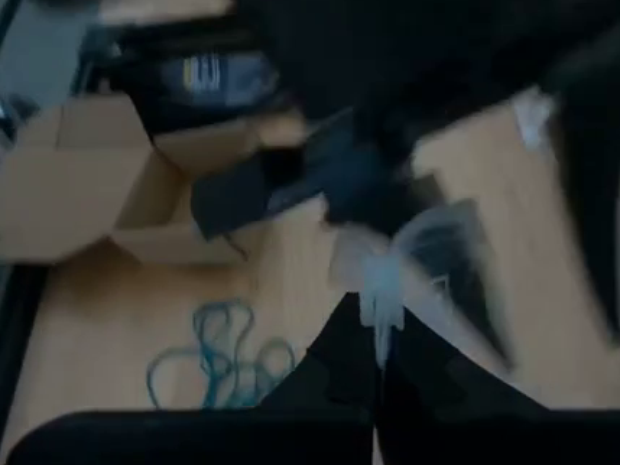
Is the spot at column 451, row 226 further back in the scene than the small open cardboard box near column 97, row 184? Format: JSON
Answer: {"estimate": false}
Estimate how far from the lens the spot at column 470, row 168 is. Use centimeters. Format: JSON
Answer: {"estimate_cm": 43.6}
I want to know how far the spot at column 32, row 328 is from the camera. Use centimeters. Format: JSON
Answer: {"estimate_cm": 40.1}
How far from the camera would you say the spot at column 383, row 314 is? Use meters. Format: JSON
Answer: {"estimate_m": 0.090}
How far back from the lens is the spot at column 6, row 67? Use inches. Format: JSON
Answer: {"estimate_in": 73.5}
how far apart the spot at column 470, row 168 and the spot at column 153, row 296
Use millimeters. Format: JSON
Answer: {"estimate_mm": 308}
